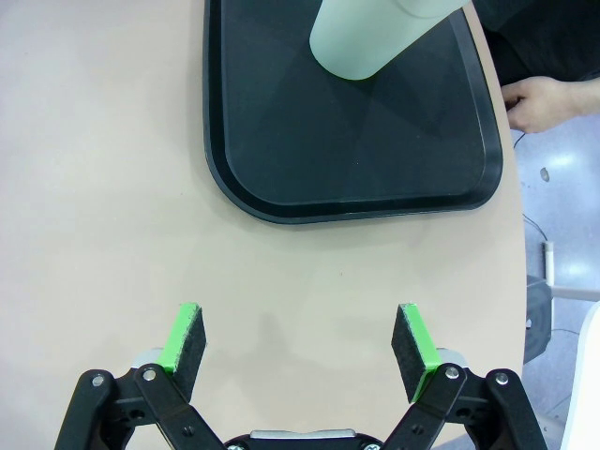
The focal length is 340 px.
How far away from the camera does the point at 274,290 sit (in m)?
0.249

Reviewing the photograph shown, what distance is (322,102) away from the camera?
0.851 feet

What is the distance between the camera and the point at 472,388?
85mm

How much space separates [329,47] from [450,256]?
0.675 ft

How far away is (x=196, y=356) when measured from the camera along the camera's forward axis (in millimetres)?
114

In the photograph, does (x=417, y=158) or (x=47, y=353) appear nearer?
(x=47, y=353)

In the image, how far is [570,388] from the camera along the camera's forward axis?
1.445 meters

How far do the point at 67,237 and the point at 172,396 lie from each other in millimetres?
199

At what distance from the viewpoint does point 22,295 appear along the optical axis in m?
0.200

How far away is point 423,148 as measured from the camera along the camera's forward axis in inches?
11.01

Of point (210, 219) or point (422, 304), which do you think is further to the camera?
point (422, 304)

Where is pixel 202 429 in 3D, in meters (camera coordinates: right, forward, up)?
(-0.023, 0.069, -0.047)

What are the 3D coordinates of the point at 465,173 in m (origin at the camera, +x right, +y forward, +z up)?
(0.154, 0.290, 0.055)

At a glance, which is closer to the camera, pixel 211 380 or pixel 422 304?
pixel 211 380

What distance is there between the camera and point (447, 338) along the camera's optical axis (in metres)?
0.284

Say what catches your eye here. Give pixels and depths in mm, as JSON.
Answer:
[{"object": "tray", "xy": [282, 151], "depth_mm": 250}]

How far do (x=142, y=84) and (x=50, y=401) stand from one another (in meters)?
0.271

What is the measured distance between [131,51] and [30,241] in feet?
0.570
